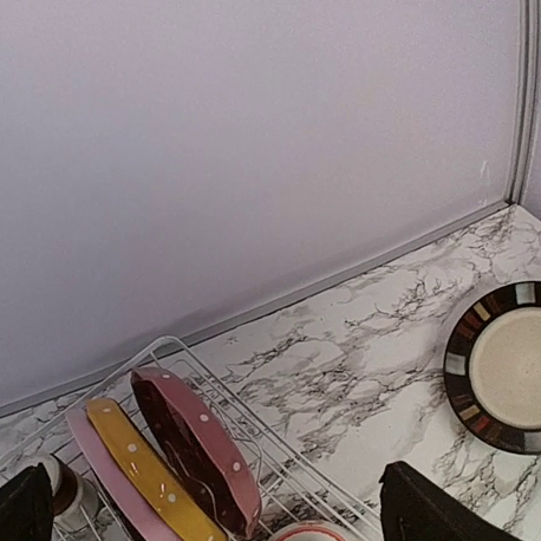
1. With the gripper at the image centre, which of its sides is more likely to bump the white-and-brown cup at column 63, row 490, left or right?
left
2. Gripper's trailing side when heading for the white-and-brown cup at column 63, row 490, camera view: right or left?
right
